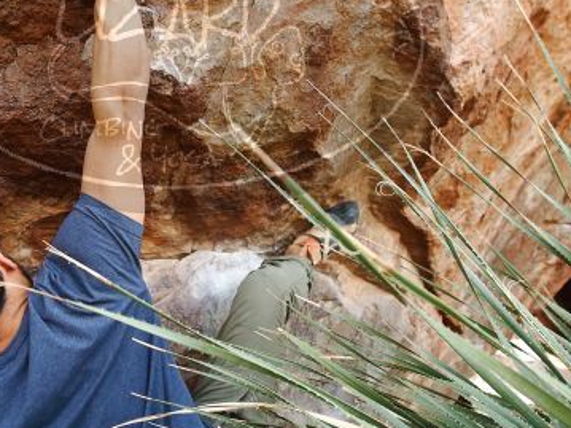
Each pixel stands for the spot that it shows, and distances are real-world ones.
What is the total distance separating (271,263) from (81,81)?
26.7 inches

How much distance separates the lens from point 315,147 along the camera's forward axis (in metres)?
2.28

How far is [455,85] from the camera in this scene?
2179 millimetres

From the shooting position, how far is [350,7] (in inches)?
81.2

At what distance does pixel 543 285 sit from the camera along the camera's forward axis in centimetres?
346

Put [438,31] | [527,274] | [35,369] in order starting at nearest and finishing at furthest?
[35,369] → [438,31] → [527,274]

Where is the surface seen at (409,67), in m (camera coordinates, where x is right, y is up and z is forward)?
(0.29, 0.34, 2.18)

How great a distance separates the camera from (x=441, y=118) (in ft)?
7.51

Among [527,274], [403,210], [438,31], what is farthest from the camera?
[527,274]

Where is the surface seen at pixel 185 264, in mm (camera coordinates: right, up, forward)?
(-268, -136, 2400)

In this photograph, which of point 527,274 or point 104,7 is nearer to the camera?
point 104,7

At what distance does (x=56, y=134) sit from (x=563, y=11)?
1375mm

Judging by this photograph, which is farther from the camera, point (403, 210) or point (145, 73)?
point (403, 210)

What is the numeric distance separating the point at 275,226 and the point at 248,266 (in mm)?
145

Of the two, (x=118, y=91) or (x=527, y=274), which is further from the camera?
(x=527, y=274)

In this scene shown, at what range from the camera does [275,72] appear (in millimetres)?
2095

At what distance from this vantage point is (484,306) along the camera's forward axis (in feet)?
4.26

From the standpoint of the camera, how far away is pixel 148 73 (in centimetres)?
195

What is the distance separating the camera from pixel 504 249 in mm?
3157

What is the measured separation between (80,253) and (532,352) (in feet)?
3.01

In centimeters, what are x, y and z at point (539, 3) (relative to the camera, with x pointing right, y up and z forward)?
(62, 52, 233)

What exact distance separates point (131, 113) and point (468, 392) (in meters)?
1.02

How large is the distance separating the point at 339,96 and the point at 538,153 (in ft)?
2.95
